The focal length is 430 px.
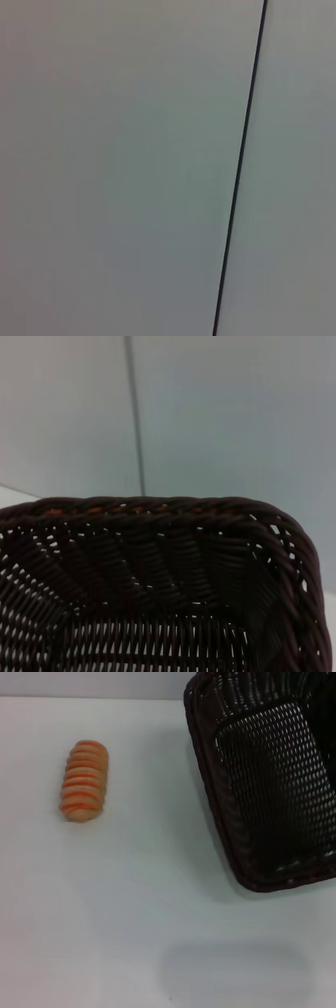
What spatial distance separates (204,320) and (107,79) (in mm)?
240

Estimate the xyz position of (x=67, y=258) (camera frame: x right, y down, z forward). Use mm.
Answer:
(-87, 78, 373)

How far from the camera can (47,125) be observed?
1.261ft

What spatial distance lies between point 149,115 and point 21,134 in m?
0.115

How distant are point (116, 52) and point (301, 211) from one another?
0.232 m

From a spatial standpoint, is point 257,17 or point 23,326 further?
point 257,17

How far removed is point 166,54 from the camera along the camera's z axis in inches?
16.40

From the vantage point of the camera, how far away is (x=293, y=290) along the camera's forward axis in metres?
0.394

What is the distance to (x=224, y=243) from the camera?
1.324 ft

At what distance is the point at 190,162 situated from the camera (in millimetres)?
407

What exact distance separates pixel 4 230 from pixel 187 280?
0.165 meters

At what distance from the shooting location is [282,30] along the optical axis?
1.441 feet

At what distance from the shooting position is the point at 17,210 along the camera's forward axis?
1.214ft

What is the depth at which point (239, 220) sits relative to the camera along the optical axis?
40.9cm

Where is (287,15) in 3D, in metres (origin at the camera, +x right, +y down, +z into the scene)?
(0.123, -0.158, 0.442)

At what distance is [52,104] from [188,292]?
0.691 ft

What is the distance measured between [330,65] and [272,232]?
0.588 ft

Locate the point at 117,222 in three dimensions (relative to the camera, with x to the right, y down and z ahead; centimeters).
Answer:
(-4.6, 5.0, 38.5)

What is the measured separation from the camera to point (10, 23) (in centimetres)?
39.0
